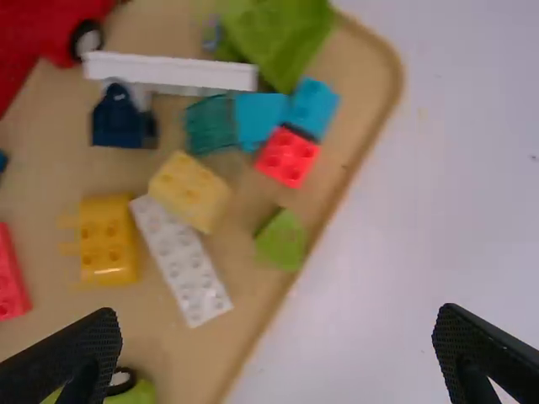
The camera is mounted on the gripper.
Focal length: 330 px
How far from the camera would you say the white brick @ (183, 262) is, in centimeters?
about 22.7 cm
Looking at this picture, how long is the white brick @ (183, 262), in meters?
about 0.097 m
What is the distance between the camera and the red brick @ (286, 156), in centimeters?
about 21.3 cm
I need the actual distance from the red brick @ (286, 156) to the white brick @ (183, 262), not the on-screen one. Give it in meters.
about 0.101 m
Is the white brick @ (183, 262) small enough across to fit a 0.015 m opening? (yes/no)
no
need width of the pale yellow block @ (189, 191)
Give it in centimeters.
about 5.1 cm
